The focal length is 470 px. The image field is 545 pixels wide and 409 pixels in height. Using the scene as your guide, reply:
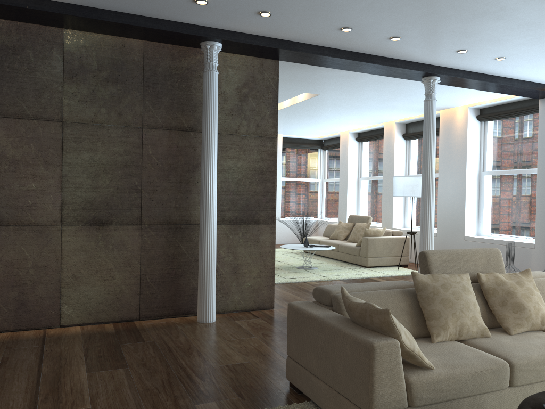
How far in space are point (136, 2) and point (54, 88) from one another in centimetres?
119

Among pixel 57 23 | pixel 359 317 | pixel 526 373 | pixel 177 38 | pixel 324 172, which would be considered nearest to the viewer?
pixel 359 317

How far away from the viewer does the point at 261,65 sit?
540 cm

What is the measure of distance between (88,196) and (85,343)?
1.42 m

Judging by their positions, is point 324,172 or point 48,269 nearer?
point 48,269

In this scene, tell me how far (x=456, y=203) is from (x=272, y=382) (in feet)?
21.3

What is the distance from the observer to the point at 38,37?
176 inches

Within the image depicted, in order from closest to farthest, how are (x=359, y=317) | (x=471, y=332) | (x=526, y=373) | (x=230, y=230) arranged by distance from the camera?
(x=359, y=317), (x=526, y=373), (x=471, y=332), (x=230, y=230)

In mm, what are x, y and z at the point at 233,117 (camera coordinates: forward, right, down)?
(5281, -432, -974)

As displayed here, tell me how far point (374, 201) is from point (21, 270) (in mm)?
8667

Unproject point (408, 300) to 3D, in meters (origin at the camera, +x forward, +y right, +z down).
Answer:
(3.25, 0.94, 0.66)

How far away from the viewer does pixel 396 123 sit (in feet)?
34.1

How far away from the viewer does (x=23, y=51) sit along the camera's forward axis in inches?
174

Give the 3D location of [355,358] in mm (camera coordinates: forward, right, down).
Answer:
(2520, 445, 823)

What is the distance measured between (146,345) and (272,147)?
258cm

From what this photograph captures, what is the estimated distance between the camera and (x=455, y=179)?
878 cm

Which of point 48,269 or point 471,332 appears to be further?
point 48,269

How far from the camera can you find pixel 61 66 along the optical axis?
456 centimetres

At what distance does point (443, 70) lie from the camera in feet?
19.5

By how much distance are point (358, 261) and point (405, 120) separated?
3.29 m

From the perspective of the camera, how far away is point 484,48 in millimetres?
5185

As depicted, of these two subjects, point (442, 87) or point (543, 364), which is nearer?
point (543, 364)

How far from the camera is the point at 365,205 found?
11917mm
